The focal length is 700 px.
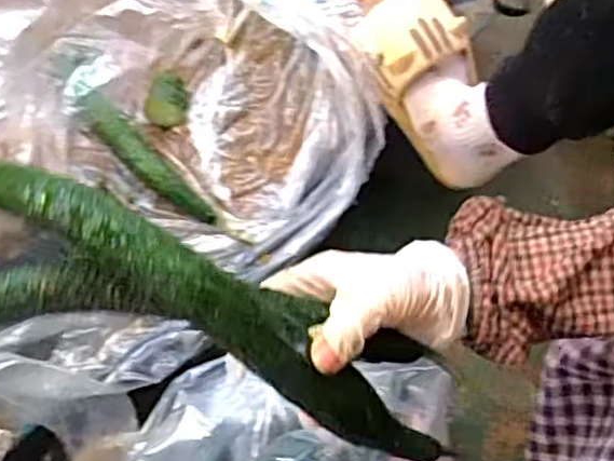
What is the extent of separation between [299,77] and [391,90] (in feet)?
0.389

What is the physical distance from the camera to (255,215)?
681mm

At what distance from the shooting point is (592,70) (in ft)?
1.611

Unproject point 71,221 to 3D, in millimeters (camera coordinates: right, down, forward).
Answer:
(-116, -4, 351)

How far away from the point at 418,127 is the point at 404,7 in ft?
0.383

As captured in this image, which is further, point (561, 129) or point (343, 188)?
point (343, 188)

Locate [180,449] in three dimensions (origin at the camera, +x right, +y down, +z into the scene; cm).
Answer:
(-9.1, 15.8, 51.2)

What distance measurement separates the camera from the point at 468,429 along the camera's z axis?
73.2cm

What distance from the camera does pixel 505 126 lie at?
606 millimetres

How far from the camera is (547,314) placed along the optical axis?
386mm

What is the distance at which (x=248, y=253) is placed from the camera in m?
0.663

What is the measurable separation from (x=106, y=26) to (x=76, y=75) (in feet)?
0.226

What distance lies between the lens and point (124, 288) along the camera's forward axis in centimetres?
36.8

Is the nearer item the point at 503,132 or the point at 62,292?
the point at 62,292

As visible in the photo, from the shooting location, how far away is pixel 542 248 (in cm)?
40.0

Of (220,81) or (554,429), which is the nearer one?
(554,429)

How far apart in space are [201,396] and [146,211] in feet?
0.758

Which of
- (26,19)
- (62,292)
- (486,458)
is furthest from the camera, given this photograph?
(486,458)

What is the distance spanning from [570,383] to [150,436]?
334mm

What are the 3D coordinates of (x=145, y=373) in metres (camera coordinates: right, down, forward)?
(-0.142, 0.125, 0.621)

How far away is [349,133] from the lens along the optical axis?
0.684m

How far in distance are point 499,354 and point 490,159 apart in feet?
0.929

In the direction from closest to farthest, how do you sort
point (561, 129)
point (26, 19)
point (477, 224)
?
point (477, 224) → point (561, 129) → point (26, 19)
